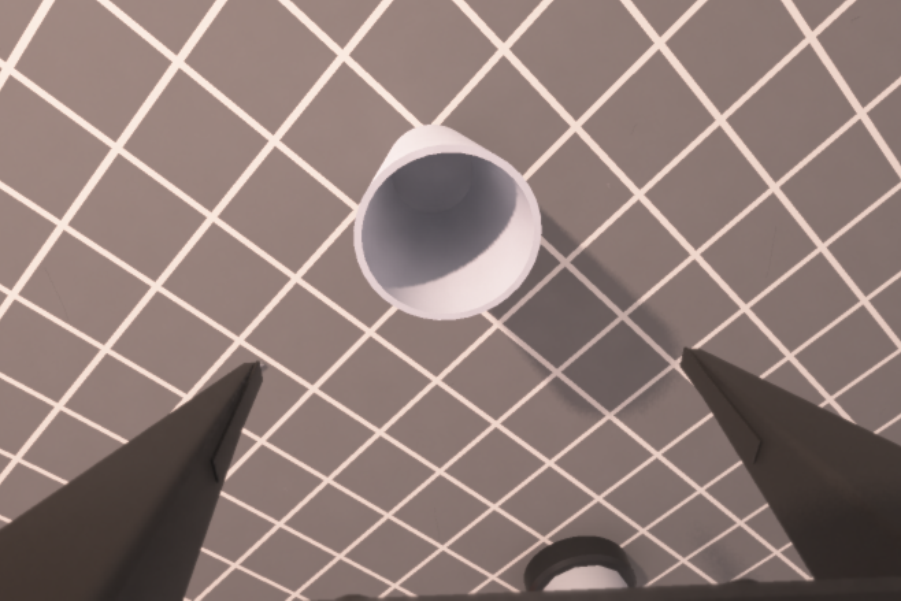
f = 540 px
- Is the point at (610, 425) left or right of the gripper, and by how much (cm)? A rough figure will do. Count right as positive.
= 12
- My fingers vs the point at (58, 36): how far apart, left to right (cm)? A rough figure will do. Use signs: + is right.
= -18
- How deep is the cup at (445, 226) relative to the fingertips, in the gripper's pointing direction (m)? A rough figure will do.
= 0.18
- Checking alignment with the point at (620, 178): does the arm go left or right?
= right
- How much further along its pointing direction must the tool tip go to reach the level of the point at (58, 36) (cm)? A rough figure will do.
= 19
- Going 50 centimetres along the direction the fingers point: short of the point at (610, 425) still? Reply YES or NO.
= NO
